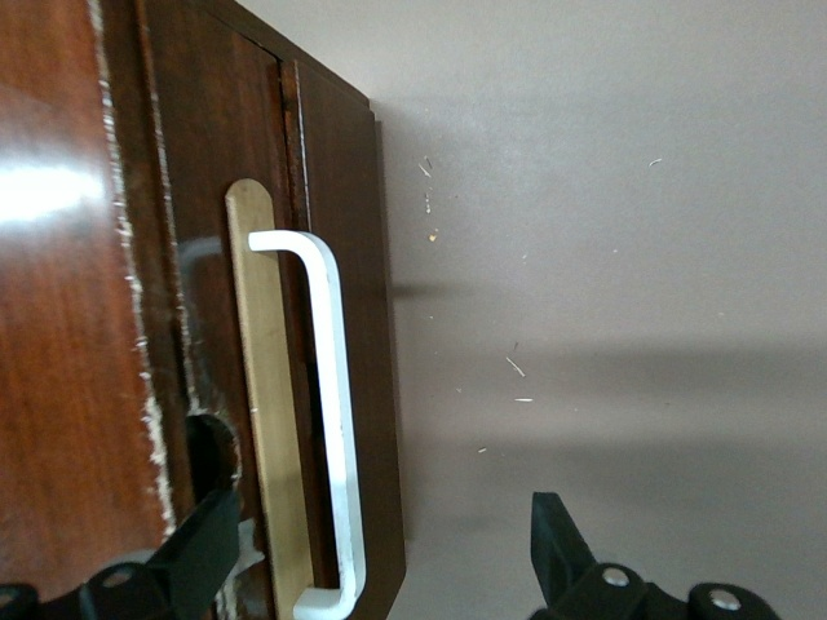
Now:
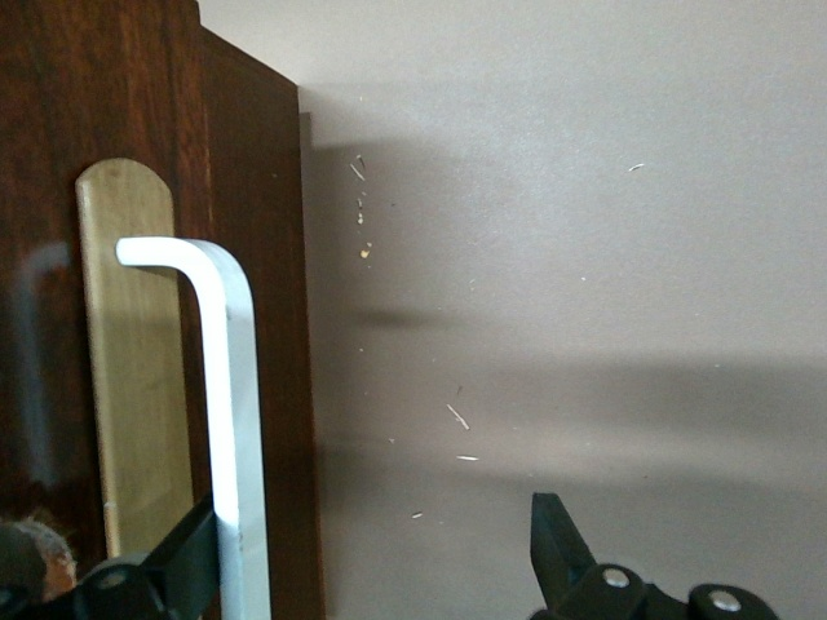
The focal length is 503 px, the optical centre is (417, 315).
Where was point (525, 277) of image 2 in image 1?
[568, 251]
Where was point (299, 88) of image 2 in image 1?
[371, 100]
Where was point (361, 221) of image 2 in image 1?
[429, 211]
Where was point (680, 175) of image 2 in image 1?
[690, 167]
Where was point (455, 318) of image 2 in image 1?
[511, 287]
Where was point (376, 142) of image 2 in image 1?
[440, 146]
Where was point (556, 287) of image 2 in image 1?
[593, 259]
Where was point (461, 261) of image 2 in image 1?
[515, 241]
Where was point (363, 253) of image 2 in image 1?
[432, 237]
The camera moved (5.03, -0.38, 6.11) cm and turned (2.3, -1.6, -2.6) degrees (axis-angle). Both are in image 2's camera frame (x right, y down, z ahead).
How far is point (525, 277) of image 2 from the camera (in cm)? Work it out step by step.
Match in image 1: (568, 251)
Lens distortion: small
Corrected for the turn = (568, 251) rotated by (-2.3, 1.6, 2.6) degrees = (585, 278)
Shift in x = 585 - 525 = 60 px
Pixels from centre = 585 - 417 = 168 px
Depth = (focal length · move right - pixels from centre · move ahead) / shift = (503 · 5.03 - 168 · 6.11) / 60 = (2530.09 - 1026.48) / 60 = 1503.61 / 60 = 25.1 cm
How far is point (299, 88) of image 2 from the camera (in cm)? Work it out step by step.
Match in image 1: (371, 100)
Lens distortion: small
Corrected for the turn = (371, 100) rotated by (-2.3, 1.6, 2.6) degrees = (395, 122)
Shift in x = 395 - 299 = 96 px
Pixels from centre = 395 - 417 = -22 px
Depth = (focal length · move right - pixels from centre · move ahead) / shift = (503 · 5.03 - (-22) · 6.11) / 96 = (2530.09 - (-134.42)) / 96 = 2664.51 / 96 = 27.8 cm
